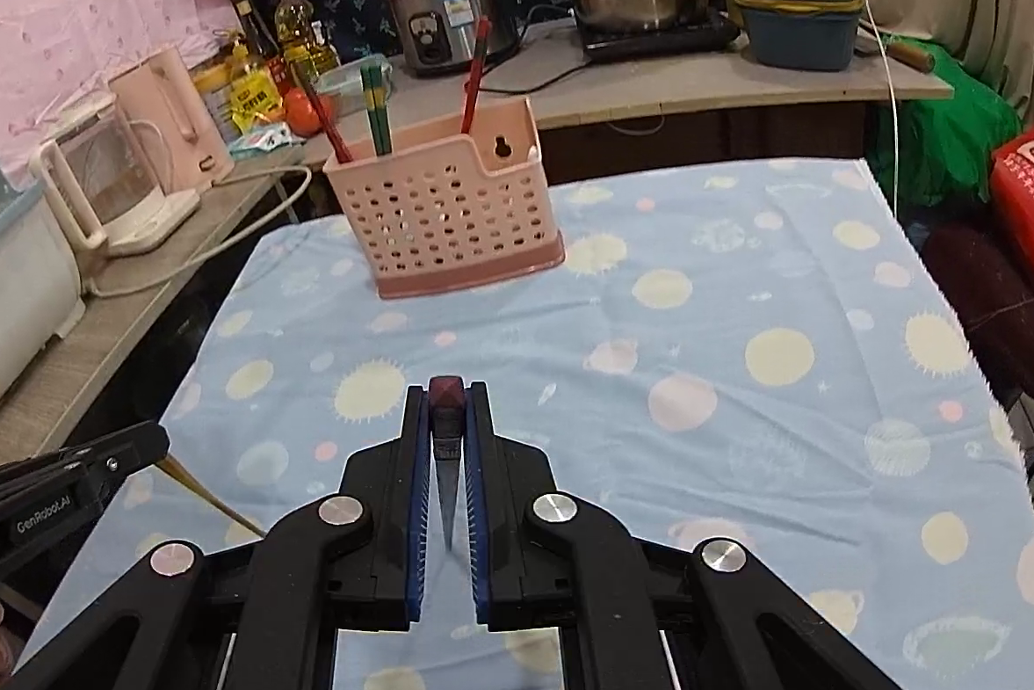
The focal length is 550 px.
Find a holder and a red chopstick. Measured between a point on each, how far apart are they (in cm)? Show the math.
Holder: at (447, 213), depth ~ 47.6 cm
Red chopstick: at (481, 25), depth ~ 43.7 cm
Offset in the image plane ~ 16.3 cm
Depth offset = 47.6 - 43.7 = 3.9 cm
Straight-line distance = sqrt(offset in the image plane**2 + depth offset**2) = sqrt(16.3**2 + 3.9**2) = 16.8 cm
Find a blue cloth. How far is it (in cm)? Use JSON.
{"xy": [741, 355], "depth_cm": 34.5}
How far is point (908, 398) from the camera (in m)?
0.26
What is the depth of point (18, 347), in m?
0.48
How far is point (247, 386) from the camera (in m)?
0.49
